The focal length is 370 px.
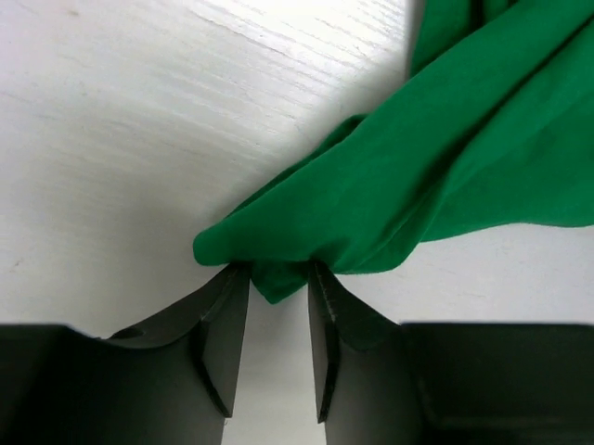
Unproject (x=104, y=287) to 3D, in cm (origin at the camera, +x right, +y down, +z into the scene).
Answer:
(-7.2, 2.4, 14.1)

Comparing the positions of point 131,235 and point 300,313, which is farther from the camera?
point 300,313

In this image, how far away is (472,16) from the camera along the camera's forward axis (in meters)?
0.125

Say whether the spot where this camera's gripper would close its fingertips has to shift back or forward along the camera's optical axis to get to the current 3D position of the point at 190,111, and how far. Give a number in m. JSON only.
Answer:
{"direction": "back", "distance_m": 0.026}

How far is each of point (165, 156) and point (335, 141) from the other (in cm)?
6.1

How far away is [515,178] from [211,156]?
117 mm

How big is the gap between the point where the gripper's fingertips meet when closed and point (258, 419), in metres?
0.088

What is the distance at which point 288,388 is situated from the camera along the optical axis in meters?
0.178

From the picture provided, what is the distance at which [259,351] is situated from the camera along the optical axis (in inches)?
6.57

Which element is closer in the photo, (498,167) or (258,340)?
(498,167)

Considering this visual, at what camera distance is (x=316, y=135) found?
5.30 inches

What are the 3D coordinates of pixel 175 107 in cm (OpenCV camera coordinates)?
(-3.8, -4.0, 12.2)

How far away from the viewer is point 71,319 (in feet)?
0.471

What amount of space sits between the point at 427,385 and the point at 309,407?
0.175 m

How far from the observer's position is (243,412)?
0.179 meters

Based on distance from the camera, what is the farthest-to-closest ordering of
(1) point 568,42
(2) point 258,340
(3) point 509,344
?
(2) point 258,340 > (1) point 568,42 > (3) point 509,344

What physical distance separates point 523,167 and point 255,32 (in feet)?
0.368

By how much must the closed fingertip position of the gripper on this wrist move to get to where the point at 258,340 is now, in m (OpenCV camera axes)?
(-0.009, 0.035, 0.015)

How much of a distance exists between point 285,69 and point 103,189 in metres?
0.076

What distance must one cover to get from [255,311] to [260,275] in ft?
0.068

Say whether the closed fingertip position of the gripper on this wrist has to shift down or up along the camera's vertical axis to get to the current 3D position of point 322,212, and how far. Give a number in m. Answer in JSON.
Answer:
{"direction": "up", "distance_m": 0.022}

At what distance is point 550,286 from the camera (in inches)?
7.35

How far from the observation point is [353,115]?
5.28 inches

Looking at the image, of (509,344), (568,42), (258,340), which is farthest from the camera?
(258,340)

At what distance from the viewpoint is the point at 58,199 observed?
12.6cm

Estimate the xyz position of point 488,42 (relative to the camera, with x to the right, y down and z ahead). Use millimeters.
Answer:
(66, -61, 120)

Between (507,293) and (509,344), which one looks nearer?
(509,344)
